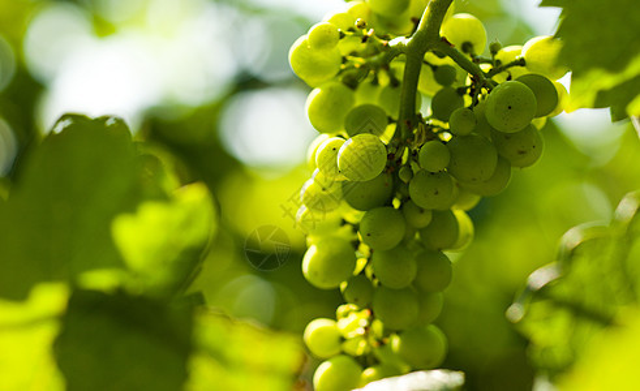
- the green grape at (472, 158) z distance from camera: 0.253 m
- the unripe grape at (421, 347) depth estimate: 0.279 m
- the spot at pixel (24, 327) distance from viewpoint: 0.253 m
